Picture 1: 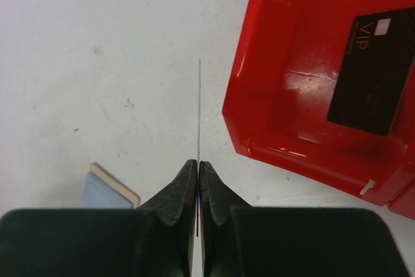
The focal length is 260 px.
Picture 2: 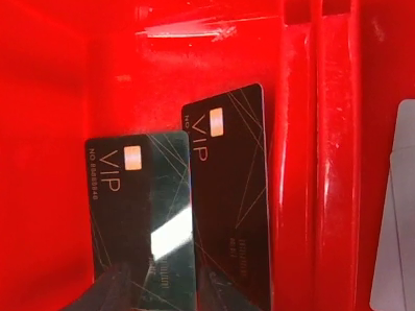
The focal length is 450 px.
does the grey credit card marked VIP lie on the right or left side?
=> left
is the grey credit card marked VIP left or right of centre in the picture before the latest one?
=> right
